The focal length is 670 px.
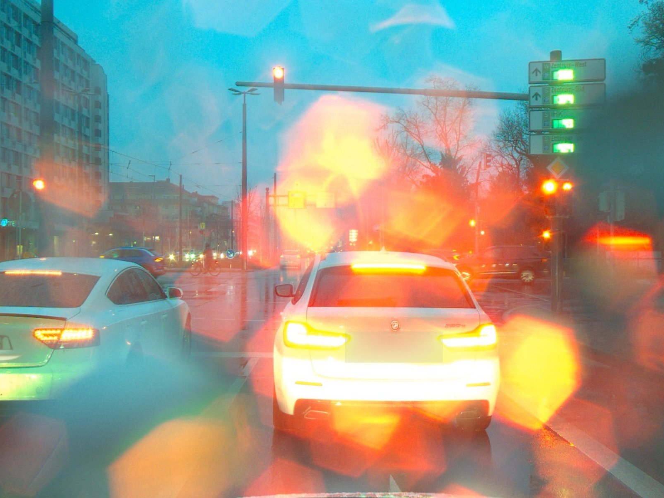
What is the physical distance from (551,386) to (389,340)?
3.80ft

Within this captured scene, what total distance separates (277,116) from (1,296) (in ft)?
212

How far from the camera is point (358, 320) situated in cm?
486

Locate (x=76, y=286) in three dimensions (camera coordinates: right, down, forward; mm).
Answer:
(-2021, 281, 5356)

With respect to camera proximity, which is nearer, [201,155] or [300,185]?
[201,155]

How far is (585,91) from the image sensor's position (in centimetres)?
1606

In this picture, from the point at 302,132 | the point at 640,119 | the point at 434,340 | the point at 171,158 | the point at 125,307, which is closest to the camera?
the point at 434,340

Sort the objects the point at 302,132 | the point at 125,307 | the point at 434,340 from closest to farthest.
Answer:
the point at 434,340
the point at 125,307
the point at 302,132

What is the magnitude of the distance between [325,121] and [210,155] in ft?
73.8

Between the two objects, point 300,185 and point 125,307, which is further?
point 300,185

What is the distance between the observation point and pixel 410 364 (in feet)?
15.8

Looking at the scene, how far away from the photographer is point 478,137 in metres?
16.6

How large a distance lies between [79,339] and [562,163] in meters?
13.8

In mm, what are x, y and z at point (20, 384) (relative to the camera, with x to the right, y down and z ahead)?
(-2288, 953, 4976)

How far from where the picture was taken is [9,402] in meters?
4.95

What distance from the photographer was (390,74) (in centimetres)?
482

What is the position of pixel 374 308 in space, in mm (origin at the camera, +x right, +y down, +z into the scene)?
(313, 415, 4881)

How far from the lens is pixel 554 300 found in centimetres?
483

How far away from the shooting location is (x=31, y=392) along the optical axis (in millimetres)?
4969

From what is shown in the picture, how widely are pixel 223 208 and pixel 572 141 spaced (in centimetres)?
3546

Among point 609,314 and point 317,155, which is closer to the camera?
point 609,314

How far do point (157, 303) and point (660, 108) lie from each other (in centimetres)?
1315

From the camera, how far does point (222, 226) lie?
4463 centimetres
